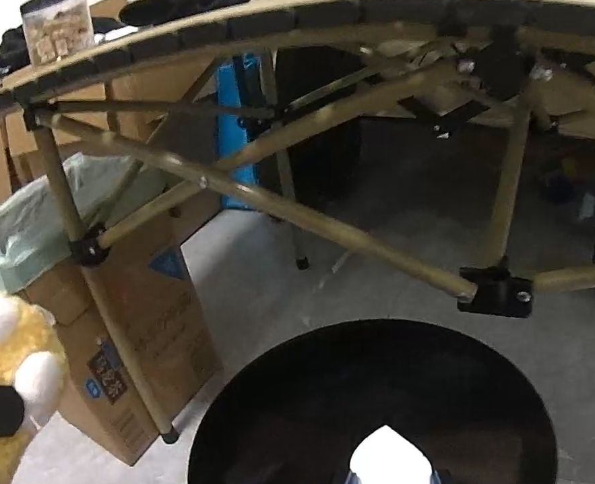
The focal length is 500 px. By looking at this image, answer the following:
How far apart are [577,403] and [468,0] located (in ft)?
1.91

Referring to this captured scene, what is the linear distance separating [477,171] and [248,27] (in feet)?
3.62

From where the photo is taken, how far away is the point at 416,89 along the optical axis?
265mm

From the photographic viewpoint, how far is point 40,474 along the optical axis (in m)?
0.63

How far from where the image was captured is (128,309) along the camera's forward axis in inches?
22.95

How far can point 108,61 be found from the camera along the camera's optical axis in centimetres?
24.0

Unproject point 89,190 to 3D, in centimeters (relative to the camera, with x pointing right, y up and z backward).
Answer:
(-23.5, 6.8, -53.3)

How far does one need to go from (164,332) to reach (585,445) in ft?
1.84

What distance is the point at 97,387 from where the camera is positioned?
22.06 inches

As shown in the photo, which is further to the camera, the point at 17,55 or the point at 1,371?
the point at 17,55

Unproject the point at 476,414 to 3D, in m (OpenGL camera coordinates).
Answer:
(0.127, -0.121, -0.325)

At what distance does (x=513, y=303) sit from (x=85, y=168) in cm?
62.4

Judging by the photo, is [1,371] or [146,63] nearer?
[1,371]

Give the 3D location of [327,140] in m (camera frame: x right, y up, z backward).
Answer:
(0.048, 0.183, -0.888)

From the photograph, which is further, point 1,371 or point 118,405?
point 118,405

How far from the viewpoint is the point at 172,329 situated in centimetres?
65.5

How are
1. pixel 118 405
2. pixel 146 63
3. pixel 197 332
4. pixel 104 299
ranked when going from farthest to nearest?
pixel 197 332 > pixel 118 405 > pixel 104 299 > pixel 146 63

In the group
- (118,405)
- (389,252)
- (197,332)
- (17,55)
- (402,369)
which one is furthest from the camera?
(17,55)

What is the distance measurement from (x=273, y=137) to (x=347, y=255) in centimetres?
64.5

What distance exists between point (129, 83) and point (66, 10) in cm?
36.3

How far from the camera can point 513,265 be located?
83.7cm

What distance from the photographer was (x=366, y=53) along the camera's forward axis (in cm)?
66.7

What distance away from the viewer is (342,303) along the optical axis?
0.83m
